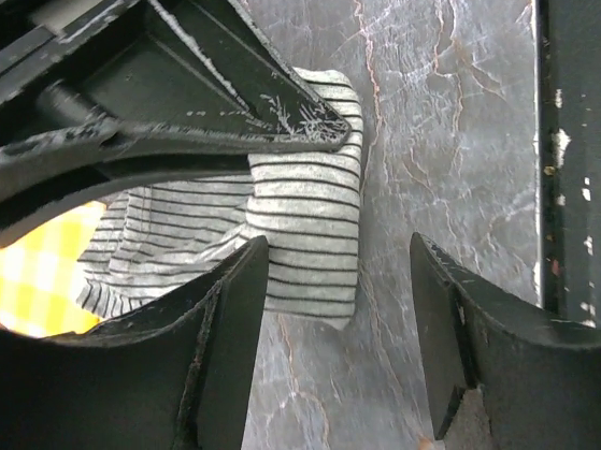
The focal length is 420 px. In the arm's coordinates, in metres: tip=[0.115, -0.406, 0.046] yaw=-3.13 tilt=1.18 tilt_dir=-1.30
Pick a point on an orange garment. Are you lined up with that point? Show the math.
Orange garment: pixel (39, 282)
Spot straight below the gripper: (380, 253)
Offset right in the picture ≈ -0.276 m
Offset up in the picture ≈ -0.009 m
Picture right, in the arm's axes = (cos(yaw), sin(yaw)) = (cos(-3.13), sin(-3.13)) = (-1.000, -0.012)
Picture up, in the arm's axes = (-sin(yaw), cos(yaw)) = (0.012, -1.000)
Move = offset right × picture right + offset up × picture up = -0.276 × (-1.000, -0.012) + (-0.009) × (0.012, -1.000) = (0.276, 0.012) m
New position = tip + move = (0.115, -0.406) + (0.276, 0.012) = (0.391, -0.394) m
Length of the move = √(0.276² + 0.012²) = 0.276 m
Lined up (within 0.02 m)? 0.276 ≥ 0.02, so no
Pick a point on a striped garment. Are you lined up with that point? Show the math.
Striped garment: pixel (162, 234)
Spot straight below the gripper: (380, 253)
Offset right in the picture ≈ -0.108 m
Offset up in the picture ≈ 0.012 m
Picture right, in the arm's axes = (cos(yaw), sin(yaw)) = (cos(-3.13), sin(-3.13)) = (-1.000, -0.012)
Picture up, in the arm's axes = (-sin(yaw), cos(yaw)) = (0.012, -1.000)
Move = offset right × picture right + offset up × picture up = -0.108 × (-1.000, -0.012) + 0.012 × (0.012, -1.000) = (0.108, -0.011) m
New position = tip + move = (0.115, -0.406) + (0.108, -0.011) = (0.223, -0.417) m
Length of the move = √(0.108² + (-0.011)²) = 0.109 m
Lined up (within 0.02 m)? 0.109 ≥ 0.02, so no
